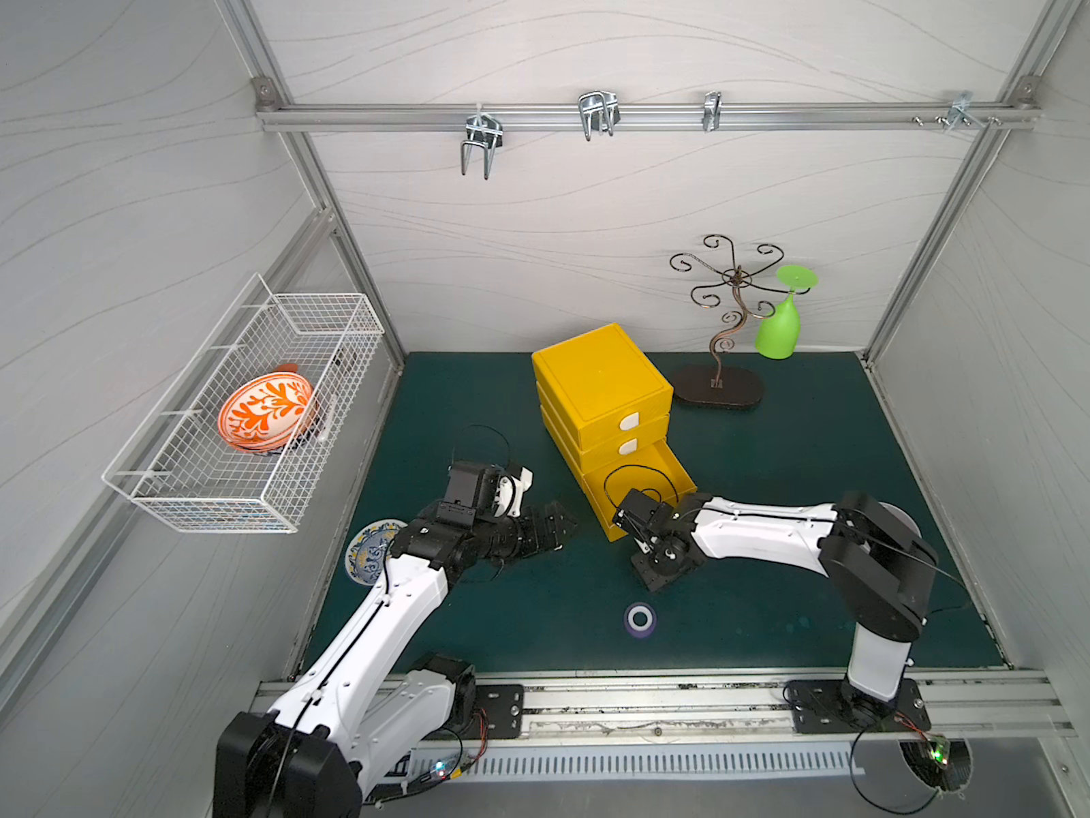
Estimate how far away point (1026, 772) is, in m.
0.709
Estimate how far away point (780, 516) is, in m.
0.560
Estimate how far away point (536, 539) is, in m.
0.694
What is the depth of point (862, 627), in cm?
50.9
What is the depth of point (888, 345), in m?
1.218
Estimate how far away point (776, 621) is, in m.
0.844
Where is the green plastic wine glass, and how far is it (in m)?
(776, 335), 0.976 m
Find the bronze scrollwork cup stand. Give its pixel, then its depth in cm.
(712, 386), 115.8 cm
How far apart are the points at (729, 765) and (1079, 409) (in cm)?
71.9
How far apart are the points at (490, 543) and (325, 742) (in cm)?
28.9
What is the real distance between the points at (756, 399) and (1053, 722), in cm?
70.9
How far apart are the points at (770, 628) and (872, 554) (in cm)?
37.5
